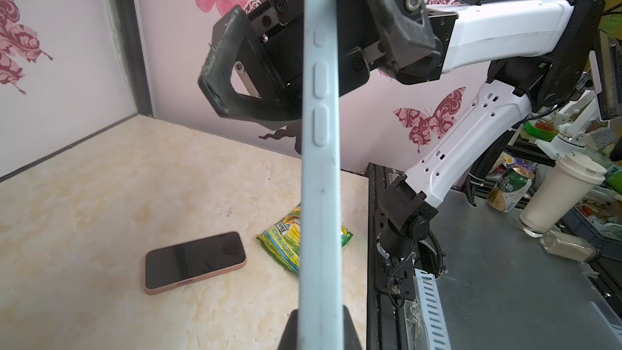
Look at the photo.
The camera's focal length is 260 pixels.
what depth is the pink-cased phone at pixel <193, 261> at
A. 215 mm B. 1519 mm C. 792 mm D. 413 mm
D.

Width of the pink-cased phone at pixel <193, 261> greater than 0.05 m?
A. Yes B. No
A.

